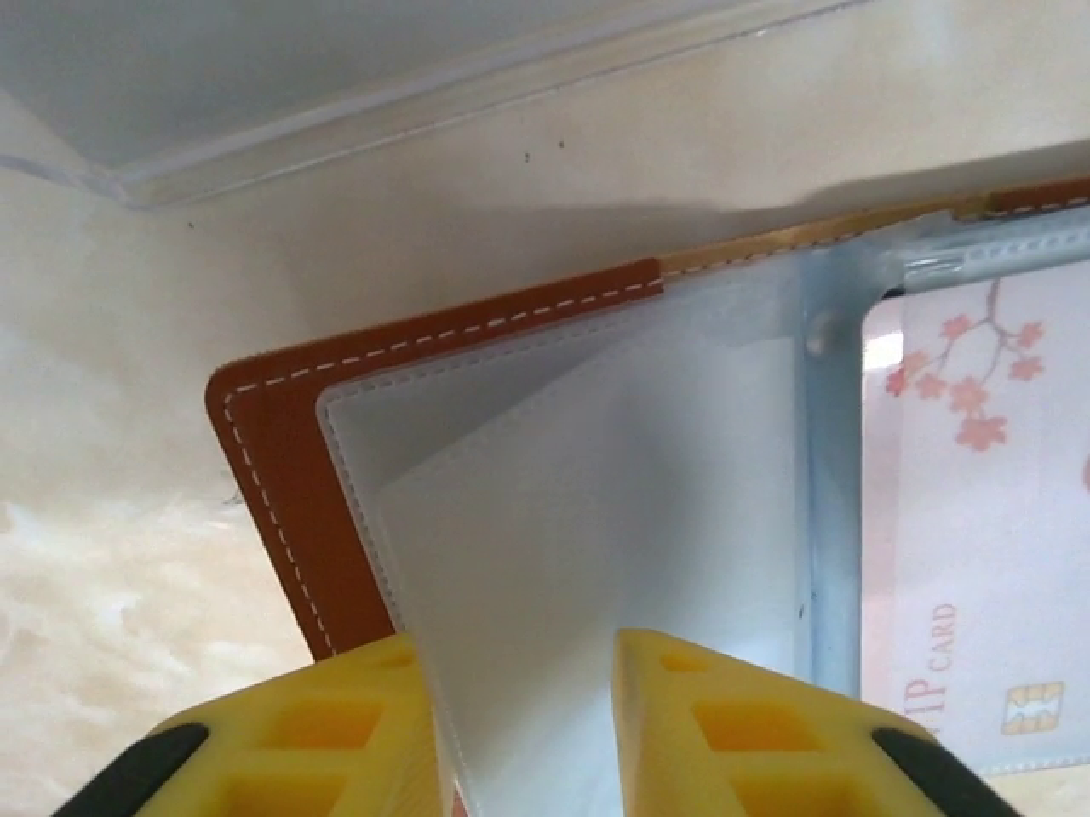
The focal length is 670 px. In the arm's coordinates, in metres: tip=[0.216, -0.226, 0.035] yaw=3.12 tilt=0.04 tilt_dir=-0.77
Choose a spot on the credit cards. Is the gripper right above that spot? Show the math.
Credit cards: pixel (980, 511)
Spot straight below the gripper: (539, 658)
Offset right in the image ≈ 0.060 m
Offset up in the image ≈ 0.020 m
Image right, in the arm's axes = (cos(yaw), sin(yaw)) = (cos(3.12), sin(3.12)) = (-1.000, 0.022)
Image up, in the arm's axes = (-sin(yaw), cos(yaw)) = (-0.022, -1.000)
Move = offset right × image right + offset up × image up = 0.060 × (-1.000, 0.022) + 0.020 × (-0.022, -1.000) = (-0.060, -0.019) m
New position = tip + move = (0.216, -0.226) + (-0.060, -0.019) = (0.156, -0.245) m
Length of the move = √((-0.060)² + (-0.019)²) = 0.063 m
Lined up (within 0.02 m)? 0.063 ≥ 0.02, so no
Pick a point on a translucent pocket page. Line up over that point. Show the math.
Translucent pocket page: pixel (562, 494)
Spot straight below the gripper: (539, 658)
Offset right in the image ≈ 0.002 m
Offset up in the image ≈ 0.026 m
Image right, in the arm's axes = (cos(yaw), sin(yaw)) = (cos(3.12), sin(3.12)) = (-1.000, 0.022)
Image up, in the arm's axes = (-sin(yaw), cos(yaw)) = (-0.022, -1.000)
Move = offset right × image right + offset up × image up = 0.002 × (-1.000, 0.022) + 0.026 × (-0.022, -1.000) = (-0.003, -0.026) m
New position = tip + move = (0.216, -0.226) + (-0.003, -0.026) = (0.213, -0.252) m
Length of the move = √((-0.003)² + (-0.026)²) = 0.026 m
Lined up to begin with (within 0.02 m)? 0.026 ≥ 0.02, so no
